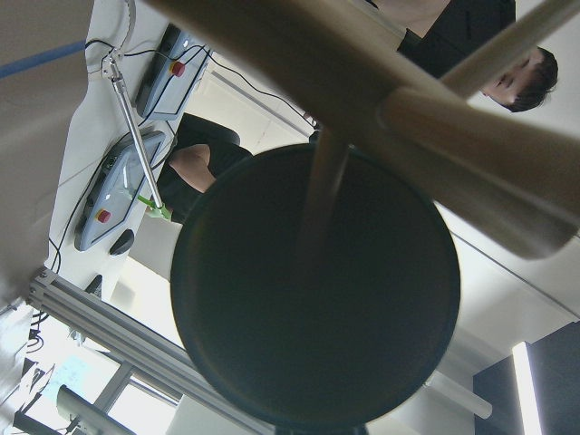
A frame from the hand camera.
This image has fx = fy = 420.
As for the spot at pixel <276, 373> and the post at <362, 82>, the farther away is the spot at pixel <276, 373>.
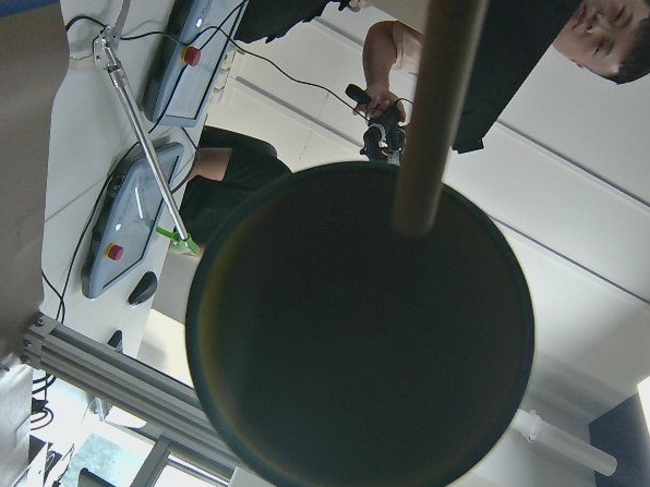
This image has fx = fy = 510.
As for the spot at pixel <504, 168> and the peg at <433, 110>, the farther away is the spot at pixel <504, 168>.
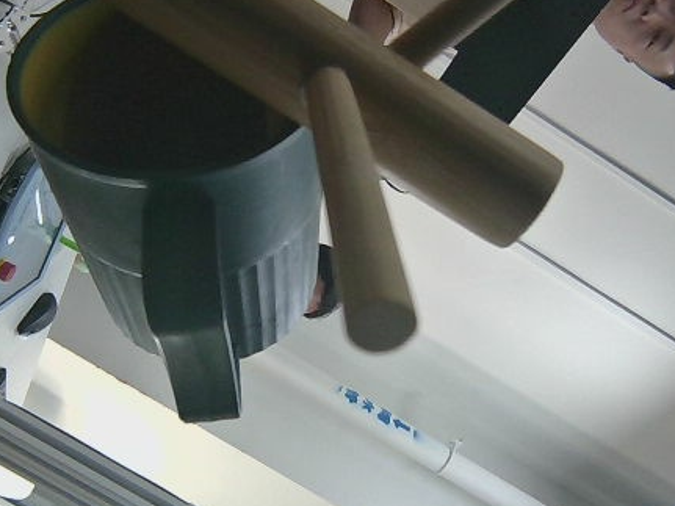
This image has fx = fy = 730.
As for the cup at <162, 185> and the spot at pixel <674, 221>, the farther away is the spot at pixel <674, 221>.
